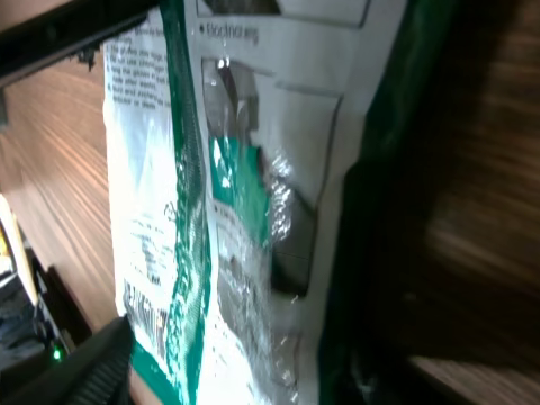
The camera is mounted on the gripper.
### What's the z-distance of the package near x=248, y=169 from the camera?
a) 17.9 cm
b) 8.4 cm
b

### Could you check if pixel x=342, y=235 is closer to the camera than 20 cm?
a) Yes
b) No
a

### What distance separates pixel x=482, y=234 from the camera?
a) 6.7 cm
b) 4.0 cm
a

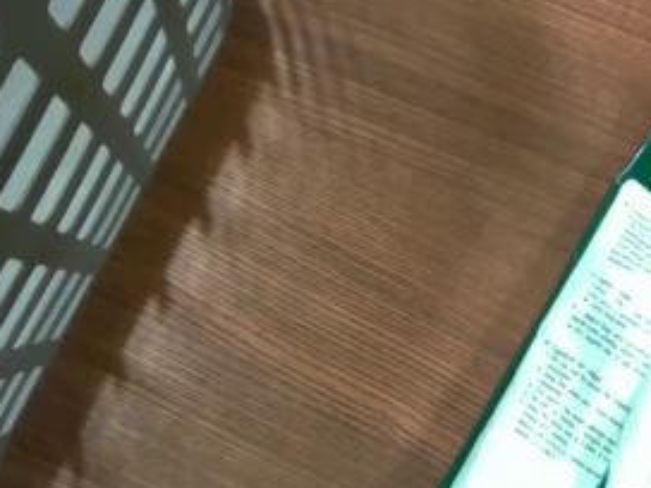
### What's the z-distance of pixel x=420, y=364 from the camera?
a) 71.2 cm
b) 32.5 cm
b

### Could you check if pixel x=32, y=65 is closer to the camera than 20 cm?
a) Yes
b) No
a

### What distance separates pixel x=484, y=479 from the camera?
a) 14.1 cm
b) 30.2 cm
b

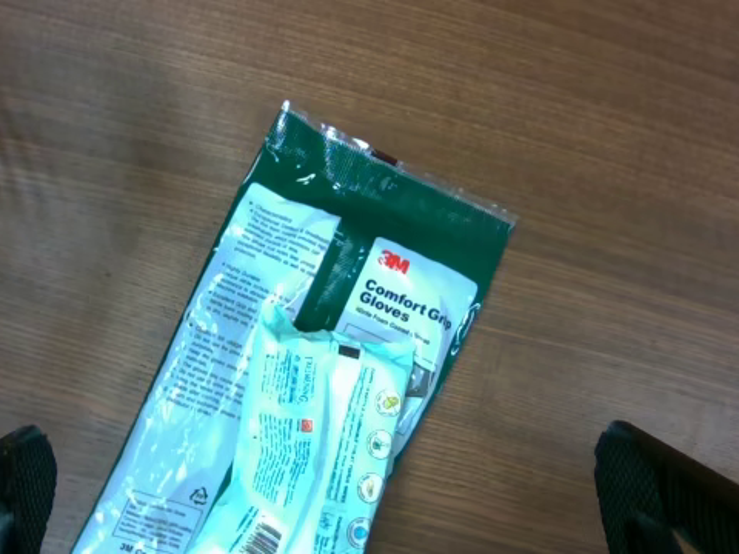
### What's the z-distance of the glove pack near x=401, y=303 from the camera?
a) 38.4 cm
b) 25.7 cm
c) 57.3 cm
b

### Could you check if pixel x=200, y=457 is closer to the camera than 10 cm?
a) Yes
b) No
b

### What distance separates pixel x=90, y=154 from the camera?
a) 45.6 cm
b) 25.4 cm
c) 14.2 cm
b

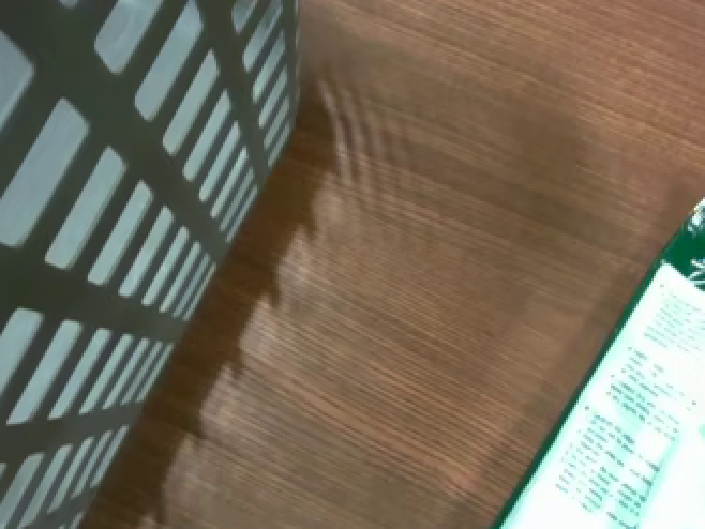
### What's the z-distance of pixel x=221, y=264 from the camera?
a) 33.6 cm
b) 15.7 cm
c) 154.4 cm
d) 72.1 cm
a

### Could you check if pixel x=185, y=474 is closer to the camera than 50 cm?
a) Yes
b) No
a

### What distance separates pixel x=534, y=204 from the camera?
a) 95.5 cm
b) 20.1 cm
c) 56.8 cm
d) 33.8 cm
d

